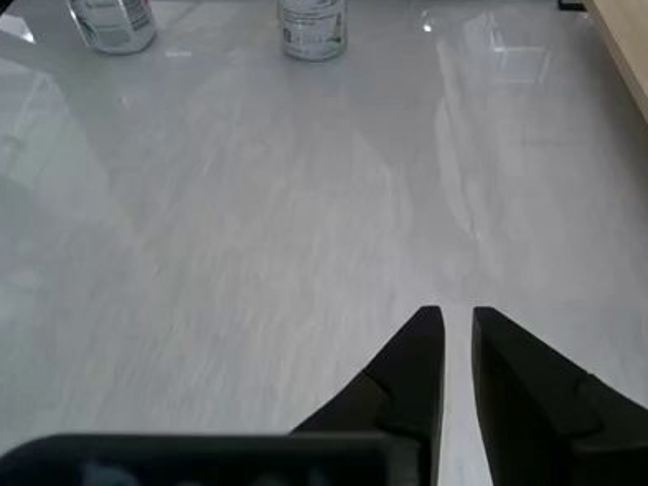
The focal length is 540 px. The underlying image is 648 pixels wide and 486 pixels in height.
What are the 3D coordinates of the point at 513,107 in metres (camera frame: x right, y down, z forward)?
(0.149, -0.106, 0.400)

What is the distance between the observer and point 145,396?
275 mm

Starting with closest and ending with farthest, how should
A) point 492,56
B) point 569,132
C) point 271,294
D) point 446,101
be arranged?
point 271,294 < point 569,132 < point 446,101 < point 492,56

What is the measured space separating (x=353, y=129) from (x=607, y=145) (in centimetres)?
18.9

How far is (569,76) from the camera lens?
0.422m

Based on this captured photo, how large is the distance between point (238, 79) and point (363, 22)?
0.445ft

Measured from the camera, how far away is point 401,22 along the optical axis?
488 mm

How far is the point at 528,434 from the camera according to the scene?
6.8cm

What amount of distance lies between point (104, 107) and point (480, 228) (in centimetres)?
29.4

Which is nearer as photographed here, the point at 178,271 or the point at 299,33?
the point at 178,271

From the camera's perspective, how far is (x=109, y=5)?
43.8 cm

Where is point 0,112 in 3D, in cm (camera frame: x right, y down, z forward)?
(-23.4, -9.6, 43.2)

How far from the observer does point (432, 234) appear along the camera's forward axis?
1.071 ft

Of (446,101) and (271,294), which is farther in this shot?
(446,101)

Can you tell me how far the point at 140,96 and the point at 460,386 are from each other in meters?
0.327

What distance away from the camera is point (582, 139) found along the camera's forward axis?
37.2 centimetres

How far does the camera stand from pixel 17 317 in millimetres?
312

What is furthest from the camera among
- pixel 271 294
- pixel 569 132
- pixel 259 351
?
pixel 569 132

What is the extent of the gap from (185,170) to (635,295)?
29.8cm

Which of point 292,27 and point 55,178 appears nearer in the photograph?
point 55,178

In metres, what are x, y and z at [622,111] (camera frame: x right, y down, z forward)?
(0.236, -0.105, 0.390)

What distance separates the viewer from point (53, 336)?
0.302m

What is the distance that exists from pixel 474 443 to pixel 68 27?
48.5 cm
